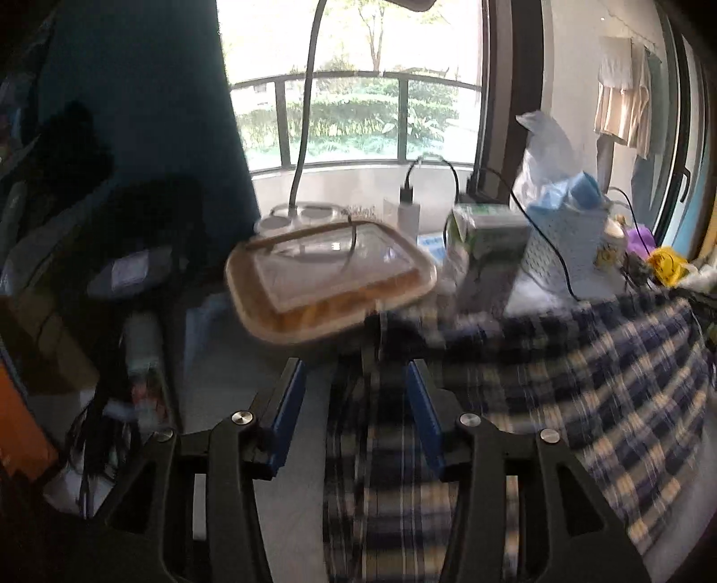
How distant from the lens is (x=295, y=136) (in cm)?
152.4

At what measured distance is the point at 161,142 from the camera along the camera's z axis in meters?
0.180

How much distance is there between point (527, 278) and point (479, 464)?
1.112 feet

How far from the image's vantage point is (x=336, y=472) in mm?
156

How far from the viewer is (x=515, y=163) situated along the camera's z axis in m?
0.321

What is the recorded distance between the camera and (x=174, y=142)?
0.185m

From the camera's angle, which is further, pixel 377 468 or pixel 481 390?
pixel 481 390

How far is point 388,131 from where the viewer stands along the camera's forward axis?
1622 millimetres

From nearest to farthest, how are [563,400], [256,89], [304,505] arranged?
[304,505]
[563,400]
[256,89]

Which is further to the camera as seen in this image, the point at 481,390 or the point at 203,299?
the point at 203,299

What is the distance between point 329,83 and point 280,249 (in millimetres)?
1705

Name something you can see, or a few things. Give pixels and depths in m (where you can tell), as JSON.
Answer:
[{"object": "pants", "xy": [583, 386], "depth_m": 0.175}, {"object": "lamp stem", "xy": [305, 112]}, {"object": "green carton", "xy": [489, 229], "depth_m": 0.211}, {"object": "lidded food tray", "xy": [330, 287], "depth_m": 0.220}]

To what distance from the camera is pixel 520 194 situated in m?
0.290

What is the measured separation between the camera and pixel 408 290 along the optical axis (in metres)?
0.230

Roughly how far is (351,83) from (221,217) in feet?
5.588

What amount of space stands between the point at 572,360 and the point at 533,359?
0.047 metres

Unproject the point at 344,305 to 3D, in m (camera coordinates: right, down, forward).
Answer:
(-0.009, 0.008, 0.211)

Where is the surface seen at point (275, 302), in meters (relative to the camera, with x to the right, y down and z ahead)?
(-0.061, 0.006, 0.202)
